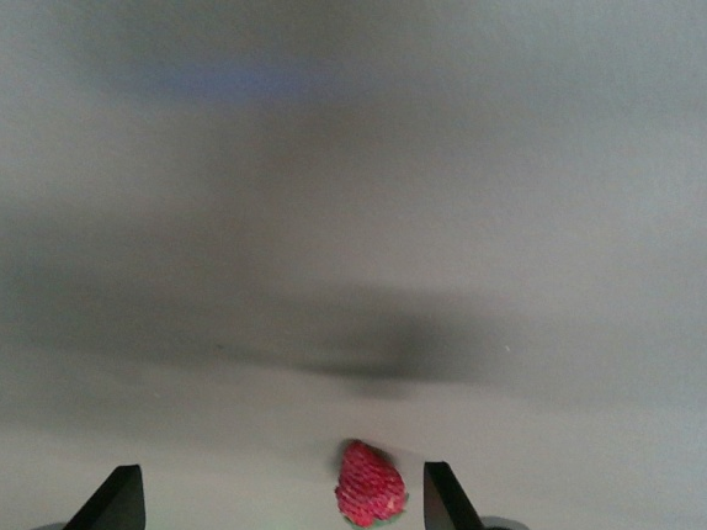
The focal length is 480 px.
I'm wondering whether the red strawberry seen at [371, 489] is less wide than 0.014 m. Answer yes or no.
no
